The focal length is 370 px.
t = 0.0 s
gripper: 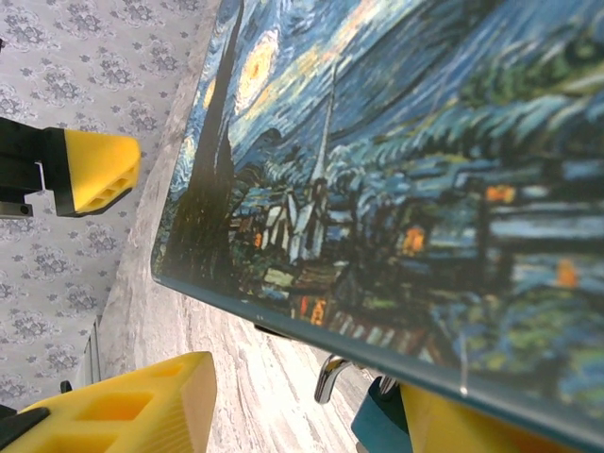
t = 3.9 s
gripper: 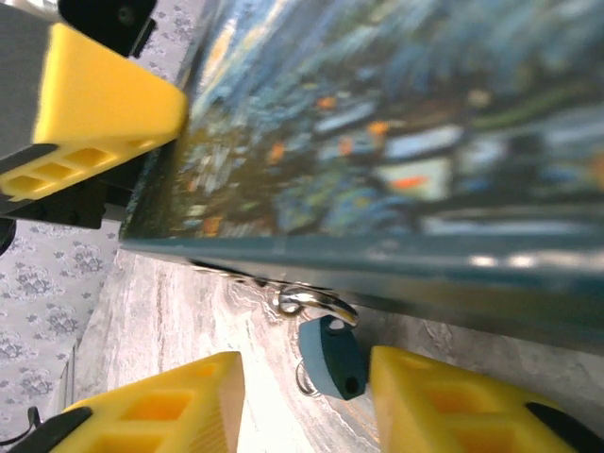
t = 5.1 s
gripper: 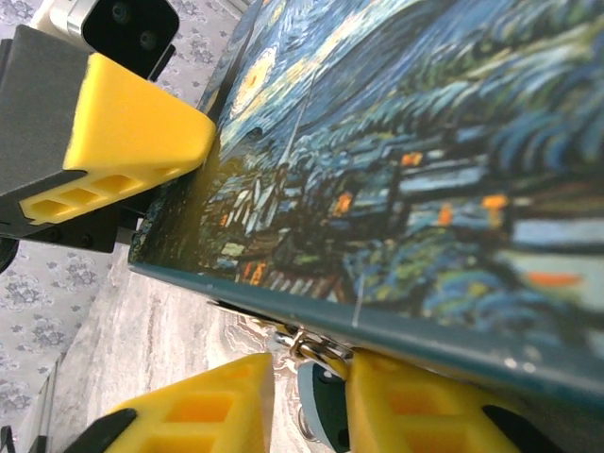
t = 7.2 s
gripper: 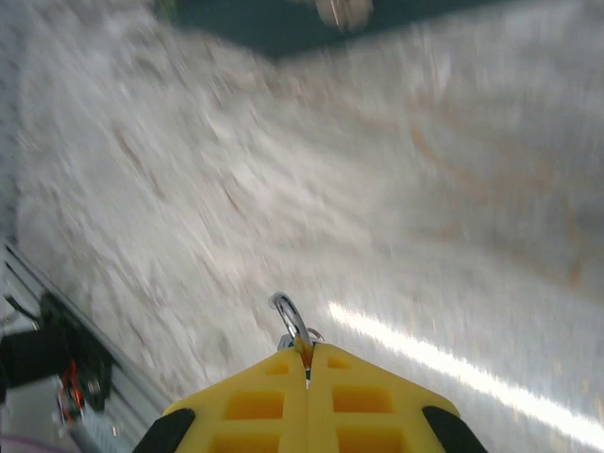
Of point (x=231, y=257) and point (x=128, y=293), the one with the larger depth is point (x=128, y=293).
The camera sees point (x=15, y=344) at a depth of 38.5 centimetres.
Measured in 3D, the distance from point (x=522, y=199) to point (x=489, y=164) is 1.9 centimetres.
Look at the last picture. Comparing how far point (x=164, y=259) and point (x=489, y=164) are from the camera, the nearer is point (x=489, y=164).
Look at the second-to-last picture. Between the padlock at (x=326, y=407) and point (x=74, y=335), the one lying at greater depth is point (x=74, y=335).
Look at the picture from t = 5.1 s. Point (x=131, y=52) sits 17.7 centimetres from the camera.
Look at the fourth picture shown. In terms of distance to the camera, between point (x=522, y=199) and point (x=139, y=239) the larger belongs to point (x=139, y=239).
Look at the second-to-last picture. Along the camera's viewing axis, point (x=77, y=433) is 35.5 centimetres out.
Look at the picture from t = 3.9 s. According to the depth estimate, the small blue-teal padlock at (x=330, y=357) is 10.6 centimetres from the camera.
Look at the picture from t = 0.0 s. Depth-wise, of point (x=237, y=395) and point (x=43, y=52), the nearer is point (x=237, y=395).
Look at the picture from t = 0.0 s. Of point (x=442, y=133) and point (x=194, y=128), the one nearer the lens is point (x=442, y=133).
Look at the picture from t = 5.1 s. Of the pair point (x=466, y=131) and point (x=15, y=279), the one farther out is point (x=15, y=279).
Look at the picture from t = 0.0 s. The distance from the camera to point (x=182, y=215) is 11.5 centimetres.
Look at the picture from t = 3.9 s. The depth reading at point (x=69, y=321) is 65.2 centimetres.
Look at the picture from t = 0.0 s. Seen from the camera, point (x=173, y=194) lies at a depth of 13.0 centimetres.
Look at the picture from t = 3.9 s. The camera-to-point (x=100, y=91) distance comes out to 10.3 centimetres.
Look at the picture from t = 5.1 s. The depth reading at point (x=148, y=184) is 11.5 centimetres.
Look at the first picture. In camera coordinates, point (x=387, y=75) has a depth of 5.1 centimetres.
